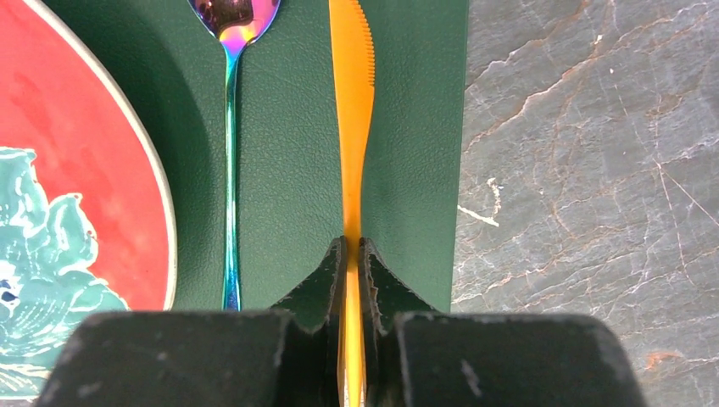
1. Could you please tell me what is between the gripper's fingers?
An orange knife
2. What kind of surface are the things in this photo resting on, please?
They are on a dark green, leather-like mat laid over a grey marble-like surface with pale and brownish veins.
3. Say the depth of point [505, 221]. Round it.
about 7 in
4. Nearer to camera: point [113, 169], or point [103, 83]?
point [103, 83]
5. The orange knife located at [354, 127] and the iridescent spoon located at [231, 170]: which of them is farther from the lens?
the iridescent spoon
6. Which of point [712, 281] or point [705, 146] is the shorter distance from the camera?
point [705, 146]
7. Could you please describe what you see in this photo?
A dark gripper reaches in from the bottom of the view, with an orange plastic-looking knife between its fingers. Beside the knife is a shiny rainbow-coloured spoon on a dark green mat, and to the left is part of a red plate with a raised turquoise design. The mat lies on a grey, veined, marble-like surface.
